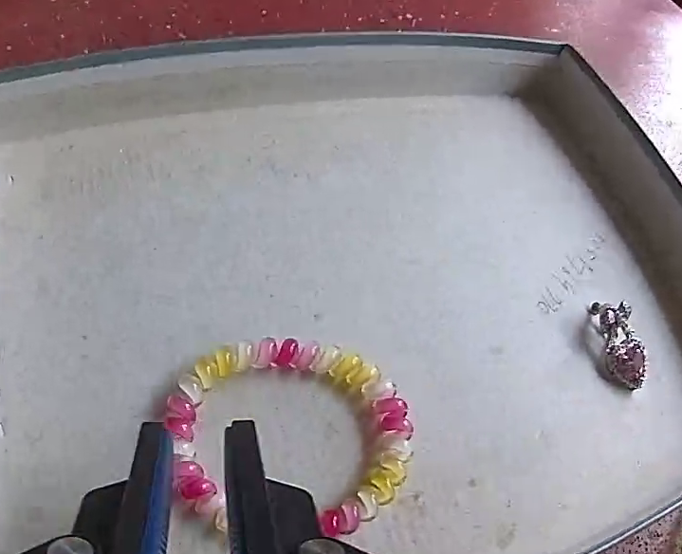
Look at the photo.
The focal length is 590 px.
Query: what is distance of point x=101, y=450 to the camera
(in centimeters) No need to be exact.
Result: 15 centimeters
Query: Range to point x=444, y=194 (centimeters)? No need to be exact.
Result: 24 centimeters
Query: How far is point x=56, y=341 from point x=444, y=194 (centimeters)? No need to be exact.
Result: 16 centimeters
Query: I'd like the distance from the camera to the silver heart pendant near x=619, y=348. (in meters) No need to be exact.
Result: 0.20 meters
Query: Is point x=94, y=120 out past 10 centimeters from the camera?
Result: yes
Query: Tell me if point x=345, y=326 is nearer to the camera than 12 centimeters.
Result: no
